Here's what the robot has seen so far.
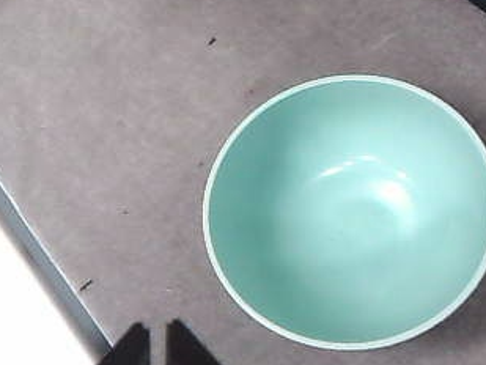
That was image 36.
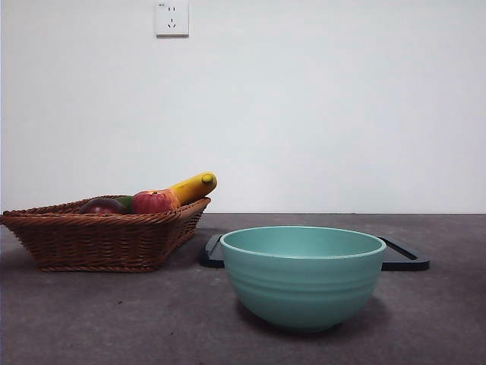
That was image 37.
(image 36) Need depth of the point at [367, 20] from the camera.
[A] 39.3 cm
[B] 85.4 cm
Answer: [A]
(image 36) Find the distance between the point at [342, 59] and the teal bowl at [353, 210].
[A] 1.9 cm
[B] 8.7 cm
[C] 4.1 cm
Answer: [B]
